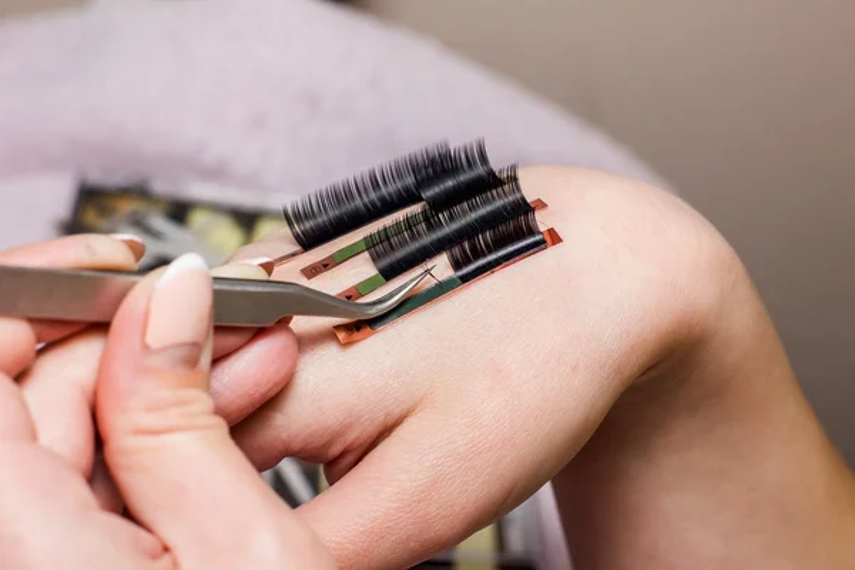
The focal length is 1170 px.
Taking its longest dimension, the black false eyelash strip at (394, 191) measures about 4.3 centimetres.
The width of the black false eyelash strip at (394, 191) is 0.9 centimetres.
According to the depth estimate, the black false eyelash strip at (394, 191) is 24.0 centimetres from the camera.
